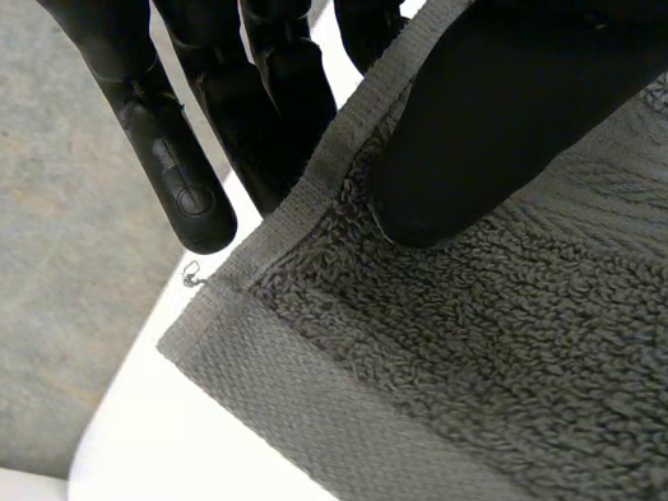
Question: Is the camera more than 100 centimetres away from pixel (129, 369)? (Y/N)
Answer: N

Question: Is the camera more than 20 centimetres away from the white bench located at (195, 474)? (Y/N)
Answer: Y

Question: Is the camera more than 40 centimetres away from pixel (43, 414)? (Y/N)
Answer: Y

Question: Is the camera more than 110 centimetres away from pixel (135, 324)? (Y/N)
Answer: N

